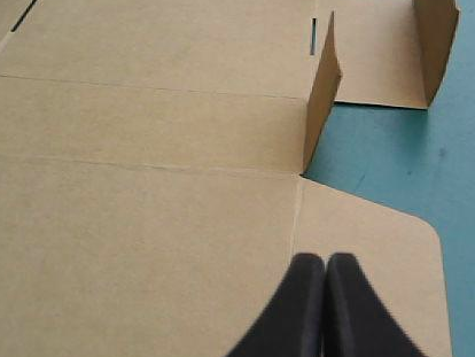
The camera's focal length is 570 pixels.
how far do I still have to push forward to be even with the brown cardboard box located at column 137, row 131 Still 0.316 metres.
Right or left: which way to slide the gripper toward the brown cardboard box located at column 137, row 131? Left for the brown cardboard box located at column 137, row 131.
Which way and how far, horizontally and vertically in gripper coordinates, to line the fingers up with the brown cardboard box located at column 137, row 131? Go 0.143 metres to the left and 0.074 metres down.
